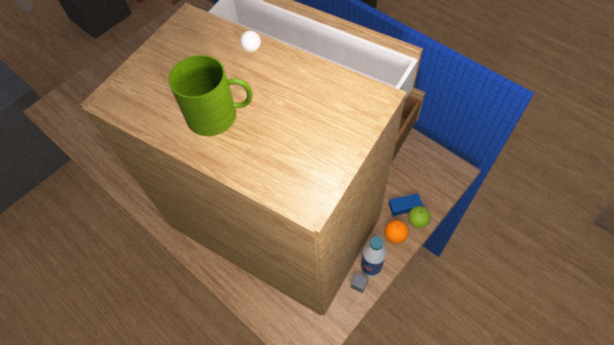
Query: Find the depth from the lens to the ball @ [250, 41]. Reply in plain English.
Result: The depth of the ball @ [250, 41] is 0.870 metres.
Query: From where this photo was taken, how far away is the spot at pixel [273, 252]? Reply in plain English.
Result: The photo places the spot at pixel [273, 252] at a depth of 0.930 metres.
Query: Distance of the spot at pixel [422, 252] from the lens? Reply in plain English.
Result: Relative to the camera, the spot at pixel [422, 252] sits at a depth of 2.174 metres.
